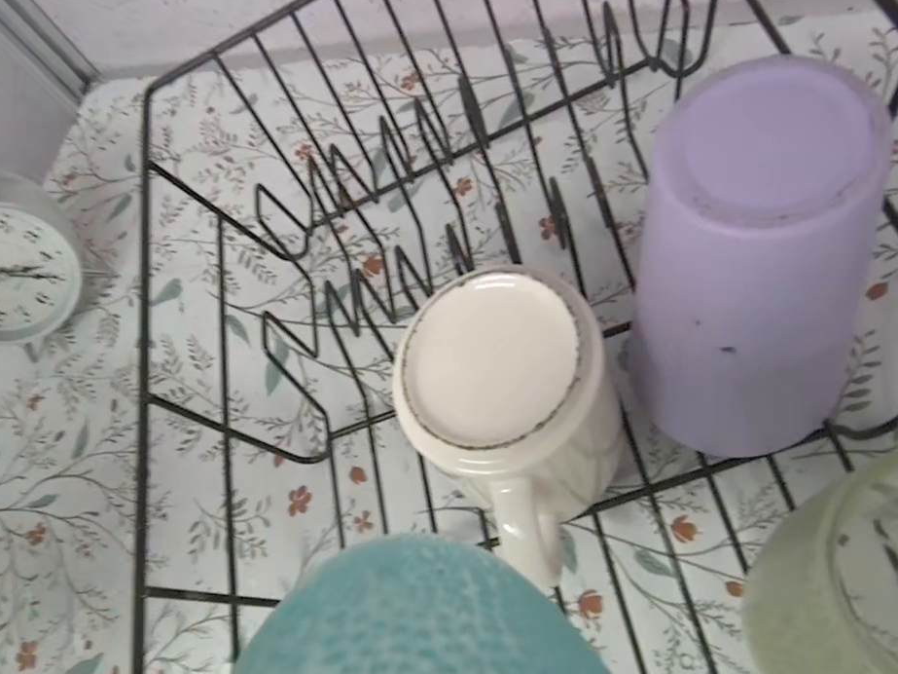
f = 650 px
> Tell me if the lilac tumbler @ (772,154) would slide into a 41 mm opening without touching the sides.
Nope
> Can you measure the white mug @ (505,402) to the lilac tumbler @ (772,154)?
108 mm
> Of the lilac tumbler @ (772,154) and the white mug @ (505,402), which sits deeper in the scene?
The white mug
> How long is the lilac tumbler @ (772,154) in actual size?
138 mm
